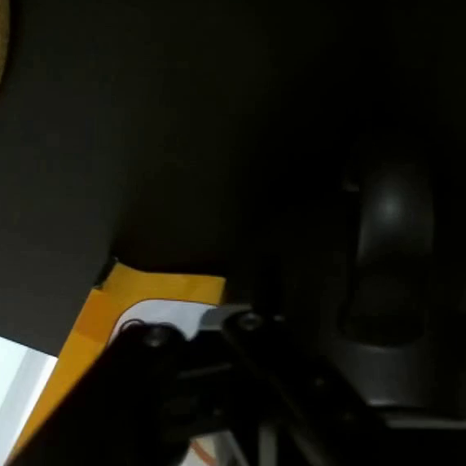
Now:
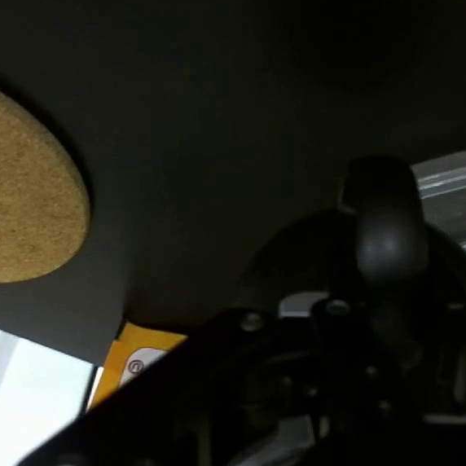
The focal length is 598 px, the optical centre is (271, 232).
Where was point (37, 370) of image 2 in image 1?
hidden
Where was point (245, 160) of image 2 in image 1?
out of view
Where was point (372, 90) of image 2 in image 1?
out of view
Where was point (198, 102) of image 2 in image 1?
out of view
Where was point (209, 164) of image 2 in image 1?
out of view
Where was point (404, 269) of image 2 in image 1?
moved
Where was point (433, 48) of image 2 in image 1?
out of view
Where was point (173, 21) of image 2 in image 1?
out of view
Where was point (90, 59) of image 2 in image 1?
out of view
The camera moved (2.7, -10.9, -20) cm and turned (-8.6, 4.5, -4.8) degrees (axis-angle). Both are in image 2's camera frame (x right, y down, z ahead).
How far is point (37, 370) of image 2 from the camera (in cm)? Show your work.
Same point in image 1: hidden, so can't triangulate
Estimated depth ≈ 100.9 cm
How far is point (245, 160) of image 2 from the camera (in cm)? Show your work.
Same point in image 1: out of view, so can't triangulate
Estimated depth ≈ 33.2 cm
